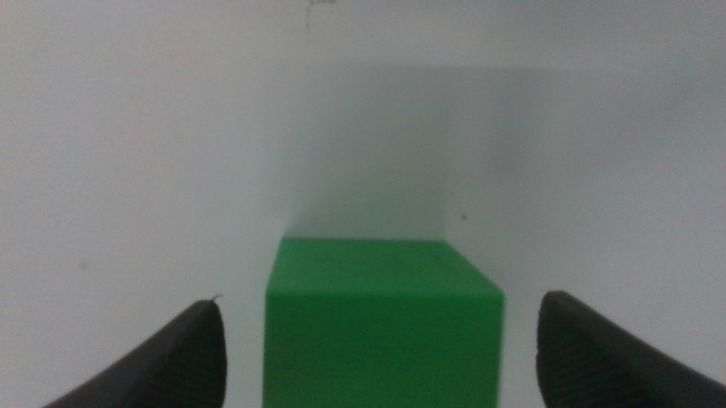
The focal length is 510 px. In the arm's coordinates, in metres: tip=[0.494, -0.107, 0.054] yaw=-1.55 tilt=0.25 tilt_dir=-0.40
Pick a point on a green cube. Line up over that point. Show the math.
Green cube: pixel (383, 323)
Spot straight below the gripper: (384, 329)
Offset right in the picture ≈ -0.001 m
Offset up in the picture ≈ 0.004 m
Picture right, in the arm's axes = (cos(yaw), sin(yaw)) = (cos(-1.55), sin(-1.55)) = (0.021, -1.000)
Picture up, in the arm's axes = (-sin(yaw), cos(yaw)) = (1.000, 0.021)
Move = offset right · picture right + offset up · picture up = -0.001 · (0.021, -1.000) + 0.004 · (1.000, 0.021) = (0.004, 0.001) m
Goal = tip + move = (0.494, -0.107) + (0.004, 0.001) = (0.498, -0.106) m
Distance to move = √(0.004² + 0.001²) = 0.004 m
Already lined up (within 0.02 m)? 0.004 < 0.02, so yes
